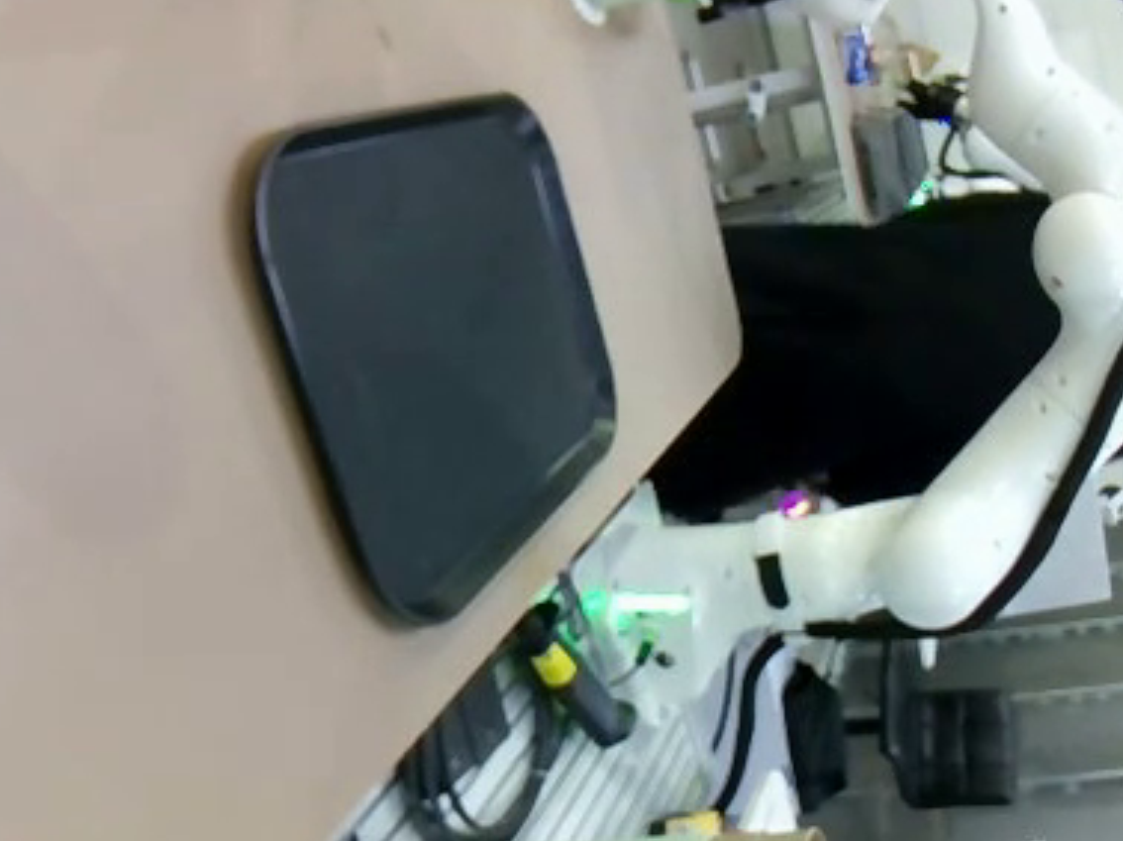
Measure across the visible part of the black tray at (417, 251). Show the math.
True size ~ 26.4 cm
Edge pixels: (381, 118), (501, 566)
Apparent size = sqrt((501 - 381)**2 + (566 - 118)**2) = 464 px
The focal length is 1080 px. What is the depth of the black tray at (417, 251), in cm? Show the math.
Depth = focal length * true size / apparent size = 1080 * 26.4 / 464 = 61.4 cm
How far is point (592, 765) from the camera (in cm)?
104.4
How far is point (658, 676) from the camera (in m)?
1.100
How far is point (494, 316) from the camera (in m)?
0.670
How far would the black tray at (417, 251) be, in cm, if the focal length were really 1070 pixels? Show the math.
Depth = focal length * true size / apparent size = 1070 * 26.4 / 464 = 60.9 cm
